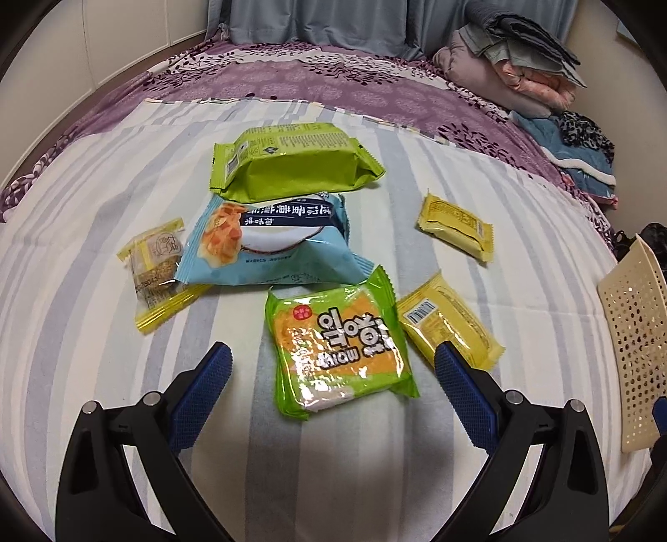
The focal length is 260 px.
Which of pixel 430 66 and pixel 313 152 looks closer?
pixel 313 152

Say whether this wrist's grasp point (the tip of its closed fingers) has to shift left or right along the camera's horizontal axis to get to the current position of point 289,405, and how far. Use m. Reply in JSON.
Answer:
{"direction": "left", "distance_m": 0.019}

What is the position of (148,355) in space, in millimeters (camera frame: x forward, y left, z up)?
(119, 110, -49)

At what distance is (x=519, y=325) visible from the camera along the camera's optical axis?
6.47 inches

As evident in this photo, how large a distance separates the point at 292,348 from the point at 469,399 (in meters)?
0.081

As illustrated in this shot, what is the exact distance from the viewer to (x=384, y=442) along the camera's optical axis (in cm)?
11.5

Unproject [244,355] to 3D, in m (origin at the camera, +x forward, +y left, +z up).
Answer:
(0.132, 0.048, -0.046)

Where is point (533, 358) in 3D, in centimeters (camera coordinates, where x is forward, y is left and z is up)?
(14.9, -16.2, -6.8)

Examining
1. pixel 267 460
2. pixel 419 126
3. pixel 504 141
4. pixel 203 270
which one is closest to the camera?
pixel 267 460

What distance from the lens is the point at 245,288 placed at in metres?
0.154

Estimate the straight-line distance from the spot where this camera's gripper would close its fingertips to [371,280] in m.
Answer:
0.040

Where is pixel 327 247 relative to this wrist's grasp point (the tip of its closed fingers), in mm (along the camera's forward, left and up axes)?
(2, 2, 48)

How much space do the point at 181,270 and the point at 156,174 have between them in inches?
6.40

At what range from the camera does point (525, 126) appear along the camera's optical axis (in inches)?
27.69

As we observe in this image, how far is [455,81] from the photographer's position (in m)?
0.792

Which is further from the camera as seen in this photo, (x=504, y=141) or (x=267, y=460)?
(x=504, y=141)

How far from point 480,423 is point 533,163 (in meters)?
0.853

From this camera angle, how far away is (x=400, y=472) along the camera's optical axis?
0.348ft

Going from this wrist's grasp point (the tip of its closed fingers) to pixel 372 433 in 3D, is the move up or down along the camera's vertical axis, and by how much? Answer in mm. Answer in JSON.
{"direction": "down", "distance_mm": 52}

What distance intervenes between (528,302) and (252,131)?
29.3cm

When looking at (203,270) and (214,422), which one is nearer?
(214,422)

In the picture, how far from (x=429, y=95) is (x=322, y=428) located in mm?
911

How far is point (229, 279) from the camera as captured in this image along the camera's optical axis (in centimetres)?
13.5

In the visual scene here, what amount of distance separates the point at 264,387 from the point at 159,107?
64.4cm

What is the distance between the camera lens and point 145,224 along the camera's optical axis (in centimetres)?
17.1

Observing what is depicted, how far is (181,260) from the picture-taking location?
133 millimetres

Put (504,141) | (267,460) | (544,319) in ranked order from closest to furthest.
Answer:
1. (267,460)
2. (544,319)
3. (504,141)
